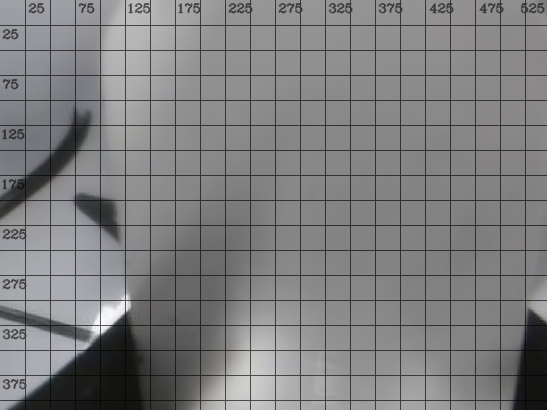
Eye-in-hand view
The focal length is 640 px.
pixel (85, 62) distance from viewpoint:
12 centimeters
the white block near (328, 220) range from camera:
10 centimeters
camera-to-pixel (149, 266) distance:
10 centimeters
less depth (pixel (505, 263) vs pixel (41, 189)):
pixel (505, 263)
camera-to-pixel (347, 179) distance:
9 centimeters
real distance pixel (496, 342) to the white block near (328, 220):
3 centimeters
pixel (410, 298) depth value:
10 centimeters
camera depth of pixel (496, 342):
10 centimeters
